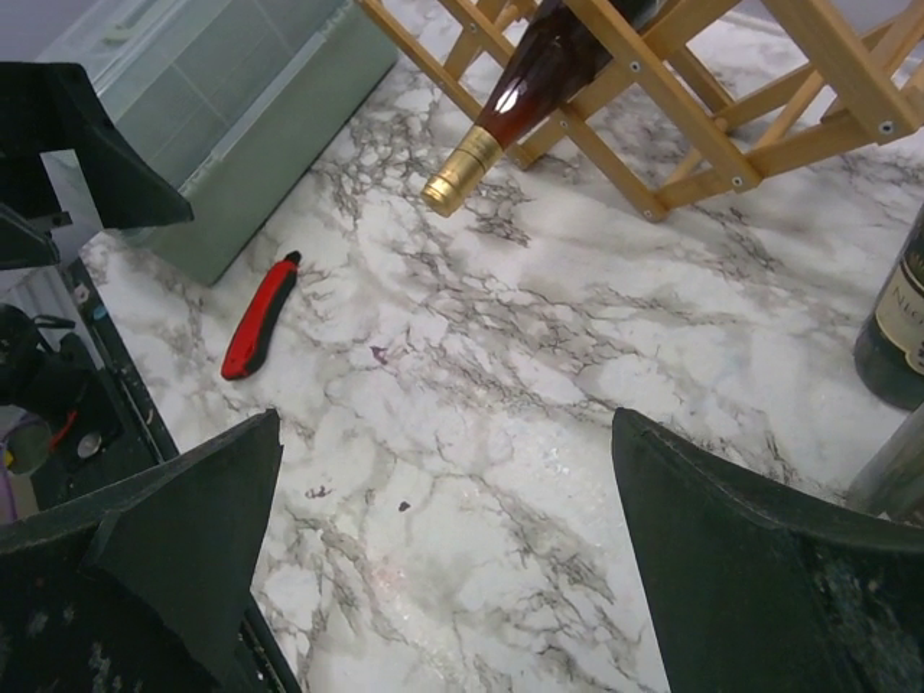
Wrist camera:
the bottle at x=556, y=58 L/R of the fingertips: Right
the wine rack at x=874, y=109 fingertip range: 11 inches
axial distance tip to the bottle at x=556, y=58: 13 inches
